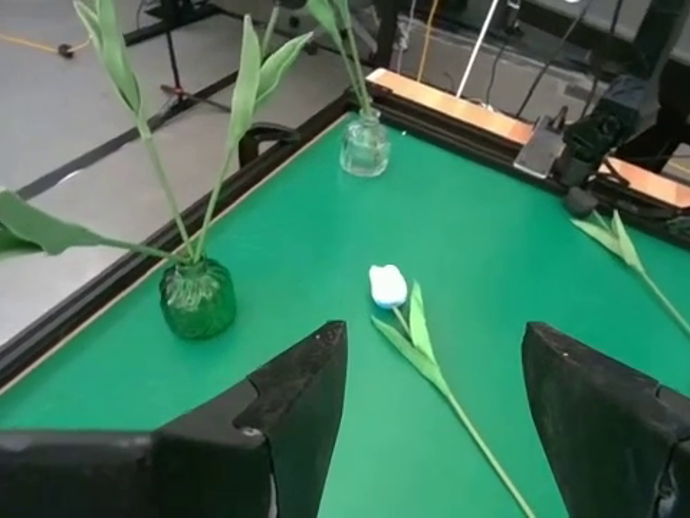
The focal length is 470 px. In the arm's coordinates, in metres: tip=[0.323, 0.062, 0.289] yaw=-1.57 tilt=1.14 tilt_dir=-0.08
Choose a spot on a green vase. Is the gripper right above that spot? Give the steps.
Green vase: pixel (196, 285)
Going straight down, the gripper lands: below the image
Offset right in the image ≈ -0.132 m
Offset up in the image ≈ 0.206 m
Image right, in the arm's axes = (cos(yaw), sin(yaw)) = (cos(-1.57), sin(-1.57)) = (0.001, -1.000)
Image up, in the arm's axes = (-sin(yaw), cos(yaw)) = (1.000, 0.001)
Move = offset right × image right + offset up × image up = -0.132 × (0.001, -1.000) + 0.206 × (1.000, 0.001) = (0.206, 0.132) m
New position = tip + move = (0.323, 0.062) + (0.206, 0.132) = (0.529, 0.194) m
Length of the move = √(0.206² + 0.132²) = 0.245 m
Lined up (within 0.02 m)? 0.245 ≥ 0.02, so no
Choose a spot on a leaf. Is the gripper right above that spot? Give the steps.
Leaf: pixel (55, 235)
Going straight down, the gripper lands: below the image
Offset right in the image ≈ -0.153 m
Offset up in the image ≈ 0.100 m
Image right, in the arm's axes = (cos(yaw), sin(yaw)) = (cos(-1.57), sin(-1.57)) = (0.001, -1.000)
Image up, in the arm's axes = (-sin(yaw), cos(yaw)) = (1.000, 0.001)
Move = offset right × image right + offset up × image up = -0.153 × (0.001, -1.000) + 0.100 × (1.000, 0.001) = (0.100, 0.153) m
New position = tip + move = (0.323, 0.062) + (0.100, 0.153) = (0.423, 0.215) m
Length of the move = √(0.100² + 0.153²) = 0.183 m
Lined up (within 0.02 m)? 0.183 ≥ 0.02, so no
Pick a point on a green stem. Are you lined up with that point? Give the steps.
Green stem: pixel (454, 403)
Going straight down, the gripper lands: below the image
Offset right in the image ≈ 0.107 m
Offset up in the image ≈ 0.144 m
Image right, in the arm's axes = (cos(yaw), sin(yaw)) = (cos(-1.57), sin(-1.57)) = (0.001, -1.000)
Image up, in the arm's axes = (-sin(yaw), cos(yaw)) = (1.000, 0.001)
Move = offset right × image right + offset up × image up = 0.107 × (0.001, -1.000) + 0.144 × (1.000, 0.001) = (0.144, -0.107) m
New position = tip + move = (0.323, 0.062) + (0.144, -0.107) = (0.467, -0.045) m
Length of the move = √(0.144² + (-0.107)²) = 0.179 m
Lined up (within 0.02 m)? 0.179 ≥ 0.02, so no
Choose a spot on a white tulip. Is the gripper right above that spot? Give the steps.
White tulip: pixel (387, 281)
Going straight down, the gripper lands: below the image
Offset right in the image ≈ 0.041 m
Offset up in the image ≈ 0.262 m
Image right, in the arm's axes = (cos(yaw), sin(yaw)) = (cos(-1.57), sin(-1.57)) = (0.001, -1.000)
Image up, in the arm's axes = (-sin(yaw), cos(yaw)) = (1.000, 0.001)
Move = offset right × image right + offset up × image up = 0.041 × (0.001, -1.000) + 0.262 × (1.000, 0.001) = (0.262, -0.041) m
New position = tip + move = (0.323, 0.062) + (0.262, -0.041) = (0.585, 0.021) m
Length of the move = √(0.262² + (-0.041)²) = 0.265 m
Lined up (within 0.02 m)? 0.265 ≥ 0.02, so no
